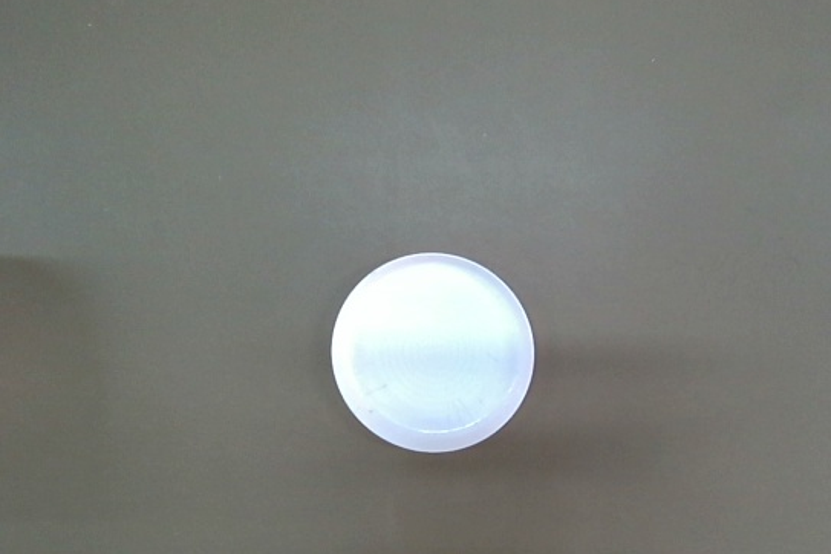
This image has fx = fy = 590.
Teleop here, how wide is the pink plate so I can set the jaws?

185 millimeters

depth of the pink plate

546 millimeters

